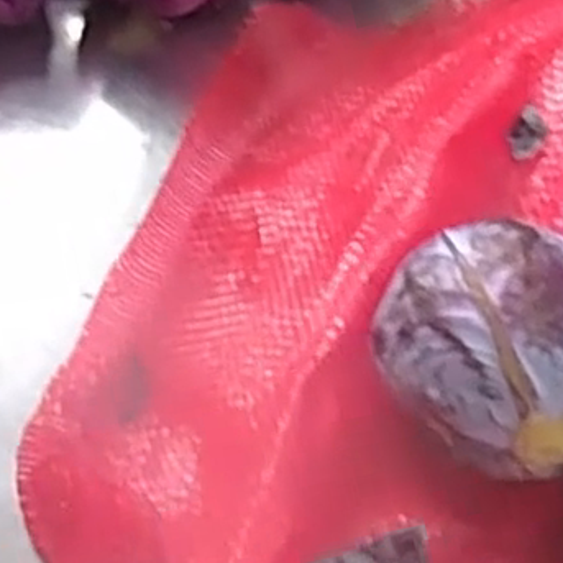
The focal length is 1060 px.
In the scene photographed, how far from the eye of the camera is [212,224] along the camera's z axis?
596 millimetres

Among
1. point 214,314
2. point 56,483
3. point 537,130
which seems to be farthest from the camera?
point 537,130

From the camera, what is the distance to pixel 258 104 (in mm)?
637

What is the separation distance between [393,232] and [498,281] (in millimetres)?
92

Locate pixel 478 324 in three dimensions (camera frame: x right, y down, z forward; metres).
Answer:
(0.086, 0.018, 0.468)

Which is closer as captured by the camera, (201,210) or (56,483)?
(56,483)

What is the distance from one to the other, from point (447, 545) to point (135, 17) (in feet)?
1.285

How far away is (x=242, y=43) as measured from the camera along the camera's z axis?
63.0 centimetres

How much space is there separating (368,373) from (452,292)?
7.0 centimetres

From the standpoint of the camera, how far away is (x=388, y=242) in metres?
0.546

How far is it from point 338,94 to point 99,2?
170 mm

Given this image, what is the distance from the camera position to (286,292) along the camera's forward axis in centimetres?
55.5

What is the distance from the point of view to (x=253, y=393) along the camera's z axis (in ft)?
1.683

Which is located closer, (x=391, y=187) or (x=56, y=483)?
(x=56, y=483)

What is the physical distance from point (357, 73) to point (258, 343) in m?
0.219

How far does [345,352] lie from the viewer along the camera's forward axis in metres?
0.515

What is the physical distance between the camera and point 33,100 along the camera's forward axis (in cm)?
65.9

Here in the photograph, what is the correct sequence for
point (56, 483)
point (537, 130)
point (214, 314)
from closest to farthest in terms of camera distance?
point (56, 483) → point (214, 314) → point (537, 130)

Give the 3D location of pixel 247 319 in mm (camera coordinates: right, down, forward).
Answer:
(-18, 19, 554)

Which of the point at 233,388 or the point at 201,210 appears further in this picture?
the point at 201,210

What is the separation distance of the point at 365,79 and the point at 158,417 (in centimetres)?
26.9

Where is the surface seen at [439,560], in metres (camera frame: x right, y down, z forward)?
(0.073, 0.129, 0.504)

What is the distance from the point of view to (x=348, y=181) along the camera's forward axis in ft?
1.988
